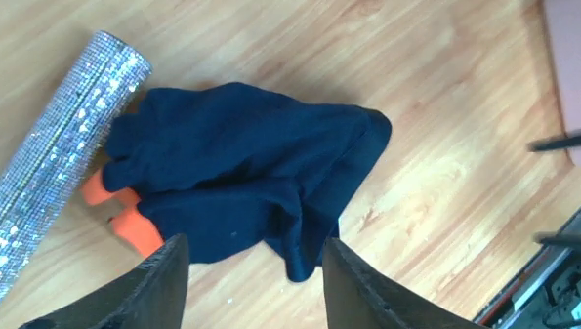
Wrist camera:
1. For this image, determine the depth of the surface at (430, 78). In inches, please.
I'd say 15.5 inches.
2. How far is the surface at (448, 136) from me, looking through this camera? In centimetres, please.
That's 41.7 centimetres.
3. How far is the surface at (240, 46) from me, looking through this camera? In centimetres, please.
It's roughly 30.9 centimetres from the lens.
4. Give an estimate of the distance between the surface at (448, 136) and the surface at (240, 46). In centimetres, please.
approx 22.3 centimetres
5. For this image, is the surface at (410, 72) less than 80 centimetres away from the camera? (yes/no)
Yes.
